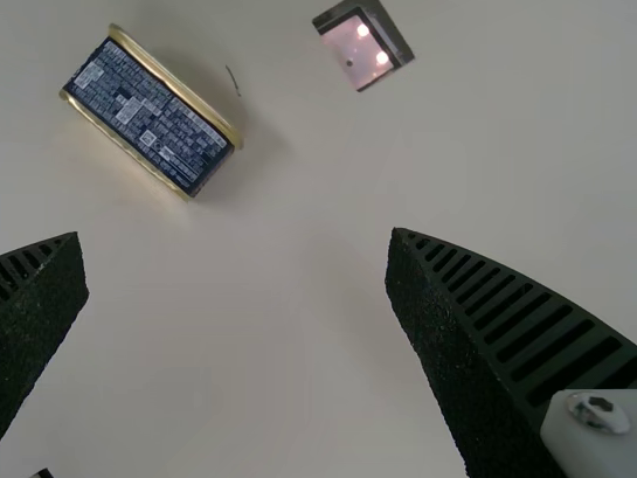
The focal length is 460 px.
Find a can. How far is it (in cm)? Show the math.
Pixel: (124, 91)
Edge pixels: (87, 60), (215, 171)
Size in pixels = √((215 − 87)² + (171 − 60)²) = 169 px
Actual size ≈ 9.3 cm
Distance from the camera = focal length × actual size ÷ size in pixels = 460 × 9.3 ÷ 169 = 25.3 cm
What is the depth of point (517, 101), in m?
0.34
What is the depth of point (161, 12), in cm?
31.0
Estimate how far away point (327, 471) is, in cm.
31.5
